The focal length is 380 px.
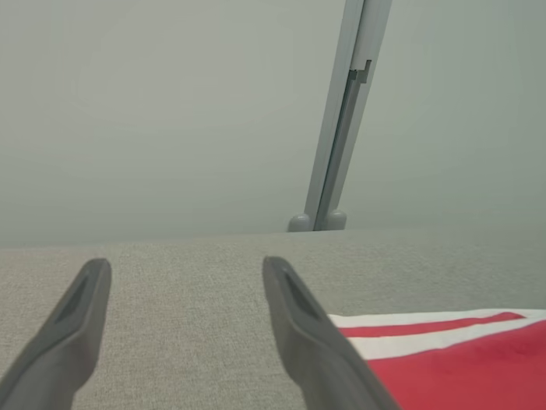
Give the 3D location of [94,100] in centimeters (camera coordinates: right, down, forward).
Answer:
(-25.2, -15.1, 52.3)

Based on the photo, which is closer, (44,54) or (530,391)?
(530,391)

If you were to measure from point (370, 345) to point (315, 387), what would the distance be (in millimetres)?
192

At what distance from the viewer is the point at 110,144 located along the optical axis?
0.556 meters

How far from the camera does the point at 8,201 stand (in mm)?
531

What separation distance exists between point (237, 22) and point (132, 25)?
0.478 ft

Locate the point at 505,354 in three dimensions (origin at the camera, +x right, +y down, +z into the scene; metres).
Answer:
(0.138, 0.090, 0.248)

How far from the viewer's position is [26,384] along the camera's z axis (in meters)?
0.057

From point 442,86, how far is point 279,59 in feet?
0.959

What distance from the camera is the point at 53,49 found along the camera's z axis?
0.479 meters

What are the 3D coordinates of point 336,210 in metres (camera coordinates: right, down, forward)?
(0.118, 0.013, 0.771)

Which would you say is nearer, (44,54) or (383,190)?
(44,54)

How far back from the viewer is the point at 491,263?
38.9cm

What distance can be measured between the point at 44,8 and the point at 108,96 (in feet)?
0.427

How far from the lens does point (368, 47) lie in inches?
25.48

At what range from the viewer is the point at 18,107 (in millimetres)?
489

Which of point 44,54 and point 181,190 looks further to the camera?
point 181,190

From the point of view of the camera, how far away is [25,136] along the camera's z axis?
1.657ft

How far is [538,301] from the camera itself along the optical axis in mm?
334

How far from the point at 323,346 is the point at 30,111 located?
57.0 cm

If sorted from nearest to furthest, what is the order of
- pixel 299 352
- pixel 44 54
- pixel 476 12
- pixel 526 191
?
pixel 299 352
pixel 44 54
pixel 476 12
pixel 526 191

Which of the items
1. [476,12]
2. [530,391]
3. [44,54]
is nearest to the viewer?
[530,391]

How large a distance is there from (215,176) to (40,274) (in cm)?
38.4
